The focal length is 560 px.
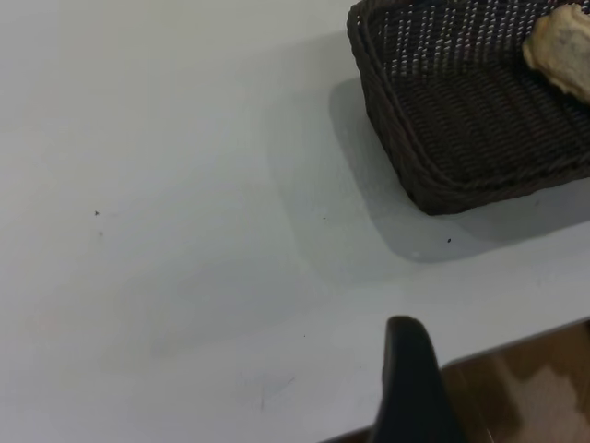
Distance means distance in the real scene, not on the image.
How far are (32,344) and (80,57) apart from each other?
28.3cm

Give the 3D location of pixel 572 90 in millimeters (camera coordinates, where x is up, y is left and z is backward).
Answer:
(121, -238, -502)

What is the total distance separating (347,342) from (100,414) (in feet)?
0.605

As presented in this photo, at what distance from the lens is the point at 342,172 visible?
49.9 cm

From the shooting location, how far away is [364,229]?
47.3 cm

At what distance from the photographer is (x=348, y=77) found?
1.793 feet

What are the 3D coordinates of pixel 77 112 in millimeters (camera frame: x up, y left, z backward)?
(107, 205, -524)

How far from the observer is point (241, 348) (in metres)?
0.425

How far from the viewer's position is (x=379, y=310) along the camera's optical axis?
440 mm

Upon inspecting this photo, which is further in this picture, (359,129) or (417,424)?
(359,129)

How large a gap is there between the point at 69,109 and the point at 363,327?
13.13 inches

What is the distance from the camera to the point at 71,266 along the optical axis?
17.91 inches

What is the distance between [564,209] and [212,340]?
313 mm

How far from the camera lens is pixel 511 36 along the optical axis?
1.714 ft

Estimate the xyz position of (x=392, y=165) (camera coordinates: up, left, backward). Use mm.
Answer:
(56, -81, -500)

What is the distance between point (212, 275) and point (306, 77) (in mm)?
220

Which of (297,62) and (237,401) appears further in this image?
(297,62)

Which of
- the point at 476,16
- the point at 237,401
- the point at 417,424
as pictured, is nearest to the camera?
the point at 417,424

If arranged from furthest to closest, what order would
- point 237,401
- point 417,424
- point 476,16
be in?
point 476,16
point 237,401
point 417,424

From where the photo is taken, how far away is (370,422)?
1.317ft

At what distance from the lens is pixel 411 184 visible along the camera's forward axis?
0.448m

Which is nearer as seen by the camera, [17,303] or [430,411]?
[430,411]

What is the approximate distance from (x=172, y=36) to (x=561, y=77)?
36.7cm
